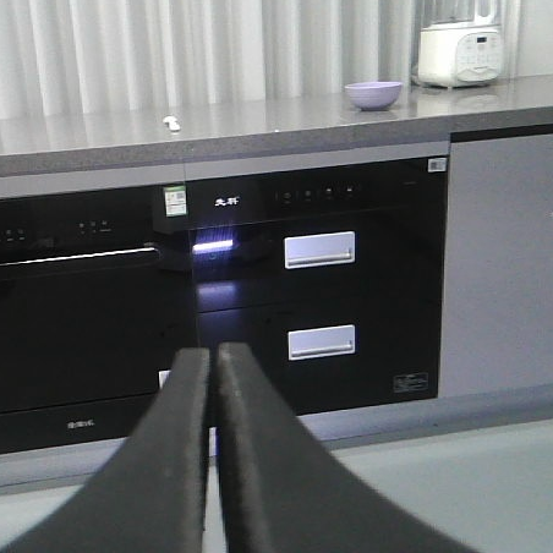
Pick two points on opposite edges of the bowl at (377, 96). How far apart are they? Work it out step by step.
Real size ≈ 10.9 cm
Edge pixels: (349, 96), (398, 96)
Size in pixels = 398 - 349 = 49 px
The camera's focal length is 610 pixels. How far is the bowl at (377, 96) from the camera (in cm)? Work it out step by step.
Depth = focal length * real size / size in pixels = 610 * 10.9 / 49 = 135.7 cm
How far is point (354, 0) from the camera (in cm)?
182.1
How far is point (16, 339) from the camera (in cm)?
132.8
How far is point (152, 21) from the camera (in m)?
1.779
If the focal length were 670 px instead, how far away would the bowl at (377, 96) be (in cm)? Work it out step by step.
Depth = focal length * real size / size in pixels = 670 * 10.9 / 49 = 149.0 cm
